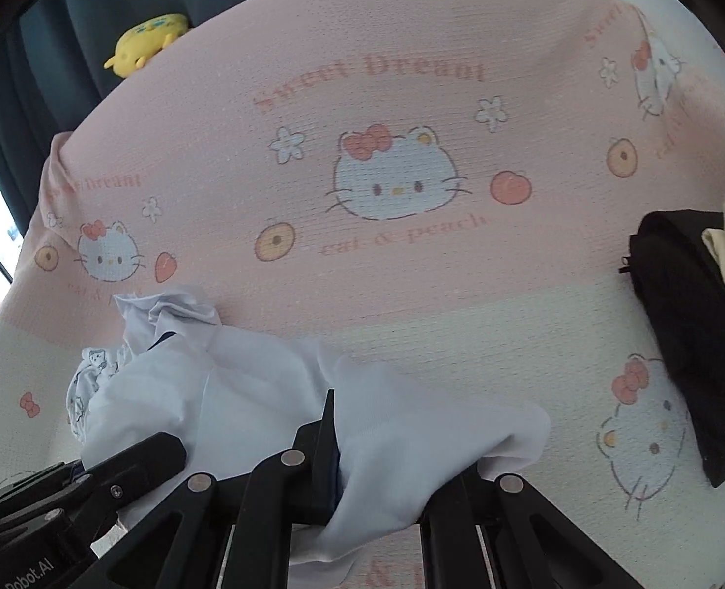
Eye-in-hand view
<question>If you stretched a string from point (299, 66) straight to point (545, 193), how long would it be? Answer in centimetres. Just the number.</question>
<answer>39.8</answer>
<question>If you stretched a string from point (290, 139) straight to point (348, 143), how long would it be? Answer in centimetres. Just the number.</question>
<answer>8.6</answer>
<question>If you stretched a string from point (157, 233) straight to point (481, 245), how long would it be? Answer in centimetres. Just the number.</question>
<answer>57.1</answer>
